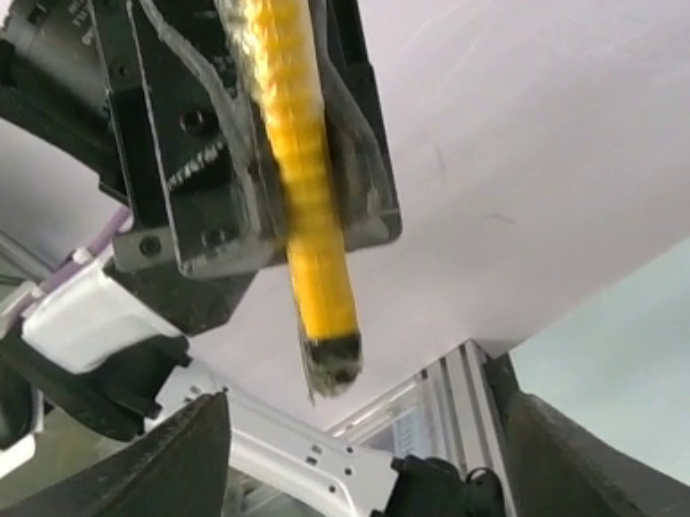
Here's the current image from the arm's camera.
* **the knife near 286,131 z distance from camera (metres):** 0.12
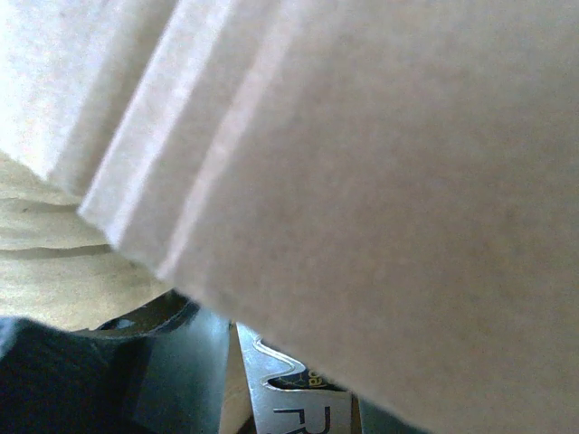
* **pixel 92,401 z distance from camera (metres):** 0.03
